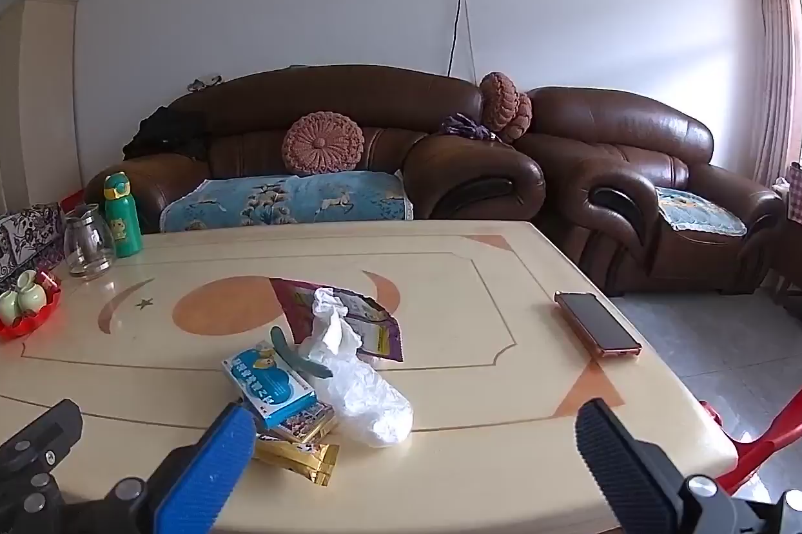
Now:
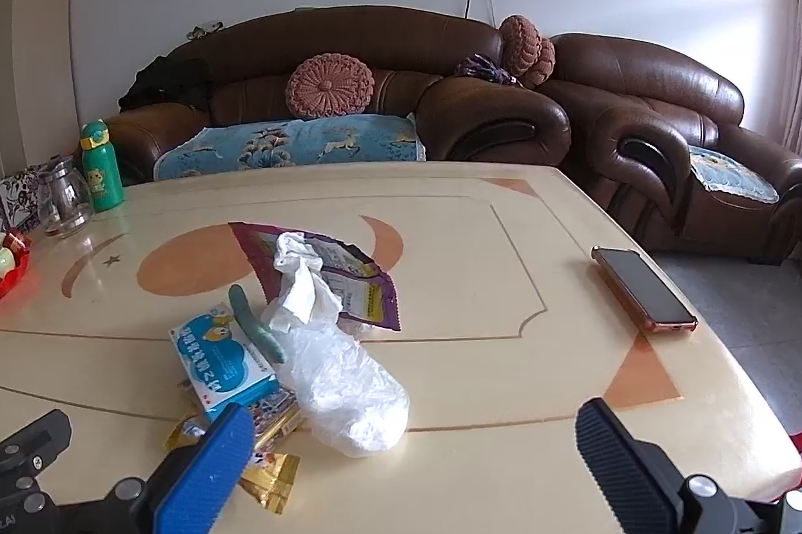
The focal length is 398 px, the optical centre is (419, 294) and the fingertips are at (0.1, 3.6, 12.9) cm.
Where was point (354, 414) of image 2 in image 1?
[375, 416]
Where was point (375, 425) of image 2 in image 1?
[390, 424]
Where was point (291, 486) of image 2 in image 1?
[333, 466]
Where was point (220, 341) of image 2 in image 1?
[267, 369]
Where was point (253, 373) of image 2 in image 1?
[297, 391]
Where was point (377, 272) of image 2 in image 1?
[387, 317]
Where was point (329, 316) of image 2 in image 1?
[352, 350]
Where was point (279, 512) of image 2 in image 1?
[325, 485]
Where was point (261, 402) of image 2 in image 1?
[303, 413]
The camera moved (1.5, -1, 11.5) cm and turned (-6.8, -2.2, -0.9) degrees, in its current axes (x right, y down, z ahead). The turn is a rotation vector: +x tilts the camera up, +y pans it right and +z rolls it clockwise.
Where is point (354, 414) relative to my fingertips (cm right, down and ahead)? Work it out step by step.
In image 1: (375, 416)
Lens distortion: small
Corrected for the turn = (375, 416) rotated by (6.8, 2.2, 0.9) degrees = (390, 365)
Shift in y = 365 - 414 = -49 px
Pixels from centre = 365 - 294 = 71 px
Depth = (focal length * move down - pixels from centre * move ahead) / shift = (398 * (-1) - 71 * 11.5) / (-49) = (-398 - 816.5) / (-49) = -1214.5 / (-49) = 24.8 cm
Right of the camera ≈ -4.2 cm
Down from the camera ≈ 7.8 cm
Offset = (right, down, depth) - fingertips = (-4.2, 7.8, 24.8) - (0.1, 3.6, 12.9) = (-4.3, 4.2, 11.9) cm
If I closed now, would that point be between the fingertips? no
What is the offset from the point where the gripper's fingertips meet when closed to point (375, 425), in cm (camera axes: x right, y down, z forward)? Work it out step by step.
In image 1: (390, 424)
Lens distortion: small
Corrected for the turn = (390, 424) rotated by (6.8, 2.2, 0.9) degrees = (404, 373)
Shift in y = 373 - 425 = -52 px
Pixels from centre = 373 - 294 = 79 px
Depth = (focal length * move down - pixels from centre * move ahead) / shift = (398 * (-1) - 79 * 11.5) / (-52) = (-398 - 908.5) / (-52) = -1306.5 / (-52) = 25.1 cm
Right of the camera ≈ -2.9 cm
Down from the camera ≈ 8.6 cm
Offset = (right, down, depth) - fingertips = (-2.9, 8.6, 25.1) - (0.1, 3.6, 12.9) = (-3.0, 5.0, 12.2) cm
If I closed now, would that point be between the fingertips? no
